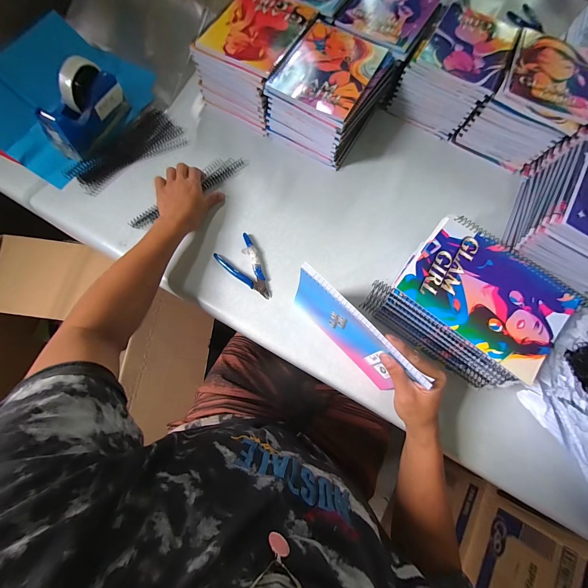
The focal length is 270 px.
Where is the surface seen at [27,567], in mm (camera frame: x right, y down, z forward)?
(-128, 132, 132)

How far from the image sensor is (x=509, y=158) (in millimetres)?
568

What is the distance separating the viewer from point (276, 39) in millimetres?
496

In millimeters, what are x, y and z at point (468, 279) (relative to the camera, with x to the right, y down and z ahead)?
(239, -20, 375)

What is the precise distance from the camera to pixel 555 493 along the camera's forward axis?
1.312ft

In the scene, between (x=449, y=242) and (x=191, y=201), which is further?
(x=191, y=201)

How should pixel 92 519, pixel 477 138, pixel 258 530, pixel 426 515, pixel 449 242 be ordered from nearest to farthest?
pixel 92 519 < pixel 258 530 < pixel 426 515 < pixel 449 242 < pixel 477 138

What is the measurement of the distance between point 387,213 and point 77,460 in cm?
54.6

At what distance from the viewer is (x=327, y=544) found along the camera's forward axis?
0.749 feet

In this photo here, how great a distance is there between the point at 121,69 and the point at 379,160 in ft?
1.893

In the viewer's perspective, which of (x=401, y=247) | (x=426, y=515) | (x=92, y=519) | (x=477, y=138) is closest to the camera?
(x=92, y=519)

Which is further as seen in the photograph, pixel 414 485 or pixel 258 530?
pixel 414 485

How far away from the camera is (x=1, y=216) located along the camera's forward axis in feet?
2.231

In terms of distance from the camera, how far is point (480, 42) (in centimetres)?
51.5

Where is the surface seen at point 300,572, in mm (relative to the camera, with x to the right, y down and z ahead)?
(4, 187, 184)

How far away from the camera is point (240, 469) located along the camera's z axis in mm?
257

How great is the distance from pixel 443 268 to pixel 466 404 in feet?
0.725

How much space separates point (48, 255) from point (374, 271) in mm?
677

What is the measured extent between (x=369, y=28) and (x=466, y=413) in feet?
2.300

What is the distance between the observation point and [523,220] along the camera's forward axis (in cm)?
49.0

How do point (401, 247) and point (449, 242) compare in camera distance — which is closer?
point (449, 242)

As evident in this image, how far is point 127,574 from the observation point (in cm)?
14.5

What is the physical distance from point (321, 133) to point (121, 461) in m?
0.531
